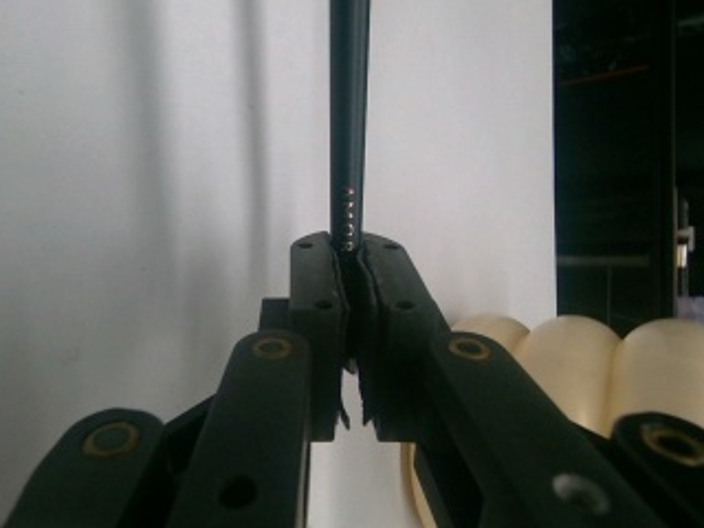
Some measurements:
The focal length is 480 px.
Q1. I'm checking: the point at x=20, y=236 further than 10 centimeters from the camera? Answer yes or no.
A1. no

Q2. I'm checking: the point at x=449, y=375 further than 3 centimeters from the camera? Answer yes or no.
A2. yes

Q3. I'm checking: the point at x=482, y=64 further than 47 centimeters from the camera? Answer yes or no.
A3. no

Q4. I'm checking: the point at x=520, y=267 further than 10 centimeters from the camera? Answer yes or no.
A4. yes

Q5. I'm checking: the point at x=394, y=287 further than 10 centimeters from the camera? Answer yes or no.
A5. no

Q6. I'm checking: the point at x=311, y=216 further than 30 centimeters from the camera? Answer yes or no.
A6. no

